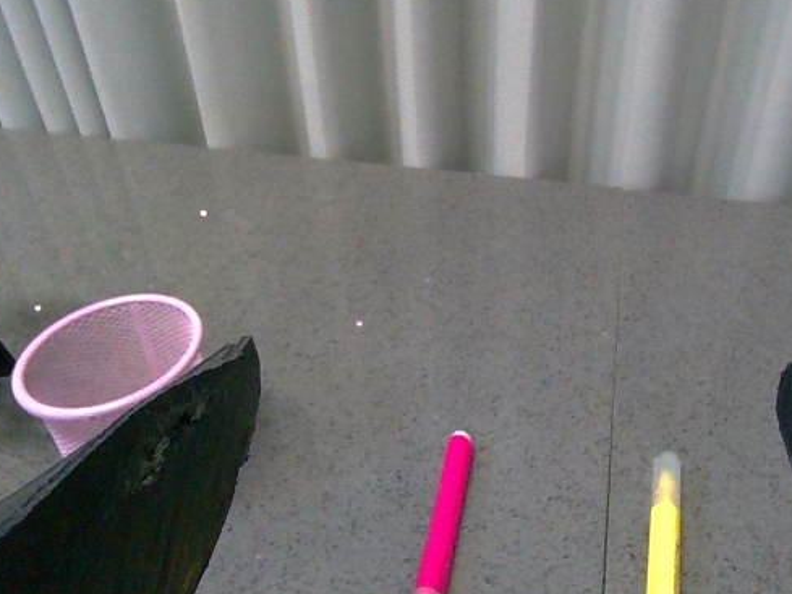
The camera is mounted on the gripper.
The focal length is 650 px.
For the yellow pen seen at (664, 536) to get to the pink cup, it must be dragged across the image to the left.
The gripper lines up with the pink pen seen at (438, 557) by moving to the left.
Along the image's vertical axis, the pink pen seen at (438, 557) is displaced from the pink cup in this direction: down.
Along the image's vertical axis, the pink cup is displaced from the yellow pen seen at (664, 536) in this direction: up.
